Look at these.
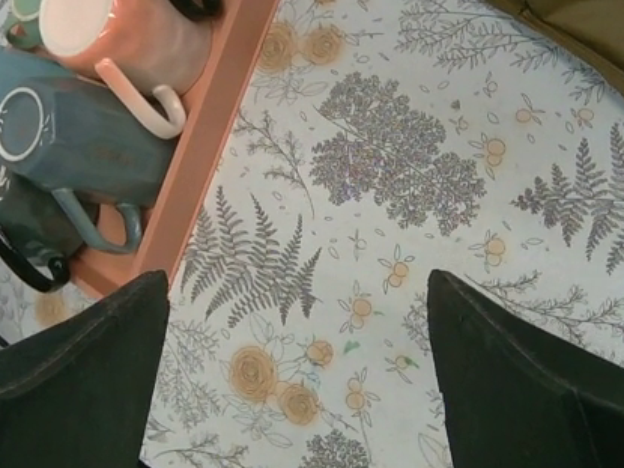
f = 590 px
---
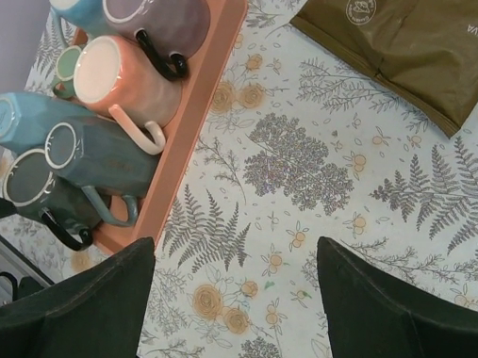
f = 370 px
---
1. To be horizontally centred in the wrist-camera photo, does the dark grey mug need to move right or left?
Right.
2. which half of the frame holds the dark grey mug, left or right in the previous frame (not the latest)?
Left.
